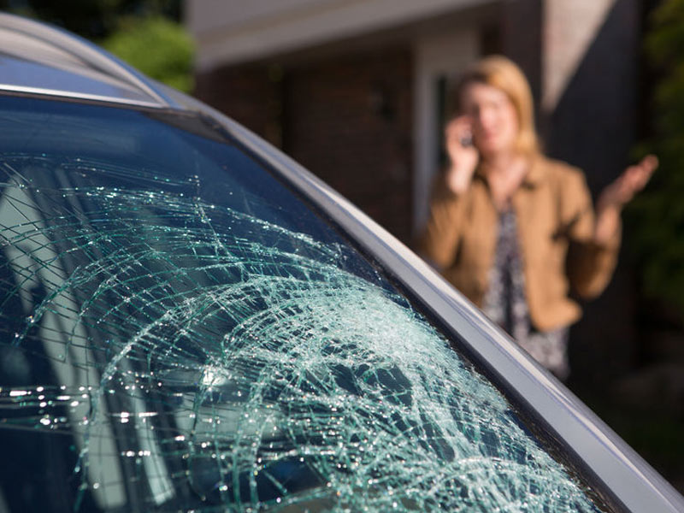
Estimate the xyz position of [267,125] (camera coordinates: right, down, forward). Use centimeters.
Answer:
(-84, -147, 1017)

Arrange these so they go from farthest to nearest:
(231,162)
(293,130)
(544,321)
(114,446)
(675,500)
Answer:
(293,130)
(544,321)
(231,162)
(675,500)
(114,446)

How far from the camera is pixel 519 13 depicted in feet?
18.6

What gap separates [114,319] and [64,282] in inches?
3.1

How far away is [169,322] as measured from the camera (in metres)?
1.09

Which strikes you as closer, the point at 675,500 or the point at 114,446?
the point at 114,446

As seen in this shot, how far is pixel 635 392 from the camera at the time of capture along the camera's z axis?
18.7ft

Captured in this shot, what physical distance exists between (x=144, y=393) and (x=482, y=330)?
470mm

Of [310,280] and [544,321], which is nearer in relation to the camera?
[310,280]

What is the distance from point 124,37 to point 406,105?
9.57 m

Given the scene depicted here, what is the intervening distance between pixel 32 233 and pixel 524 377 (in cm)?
65

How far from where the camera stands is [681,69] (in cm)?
445

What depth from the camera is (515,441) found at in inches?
43.1

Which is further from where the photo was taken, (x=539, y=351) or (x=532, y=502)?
(x=539, y=351)

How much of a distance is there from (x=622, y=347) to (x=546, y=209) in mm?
3179

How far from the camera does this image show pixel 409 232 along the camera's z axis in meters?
8.75

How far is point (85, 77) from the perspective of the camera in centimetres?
143

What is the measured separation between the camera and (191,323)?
43.2 inches

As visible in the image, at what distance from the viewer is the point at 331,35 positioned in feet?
25.7

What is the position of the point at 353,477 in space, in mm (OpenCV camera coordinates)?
(13, 240, 985)

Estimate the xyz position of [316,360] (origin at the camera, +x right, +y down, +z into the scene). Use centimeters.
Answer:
(-3, 13, 111)

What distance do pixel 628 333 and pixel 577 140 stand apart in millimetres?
1342

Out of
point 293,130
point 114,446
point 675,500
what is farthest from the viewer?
point 293,130
